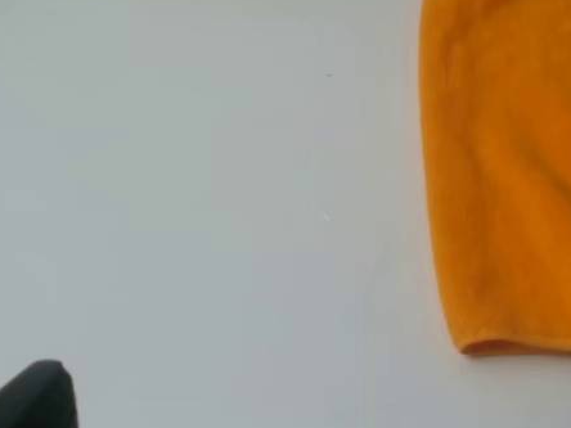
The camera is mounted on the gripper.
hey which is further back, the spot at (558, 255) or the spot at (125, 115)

the spot at (125, 115)

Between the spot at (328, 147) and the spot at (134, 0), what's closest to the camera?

the spot at (328, 147)

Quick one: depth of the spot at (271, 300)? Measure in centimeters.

42.7 cm

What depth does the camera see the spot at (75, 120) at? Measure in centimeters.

52.5 cm

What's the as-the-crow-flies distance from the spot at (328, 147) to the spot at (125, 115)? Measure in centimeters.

14.0 cm

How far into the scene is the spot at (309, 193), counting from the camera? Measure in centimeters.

47.1 cm

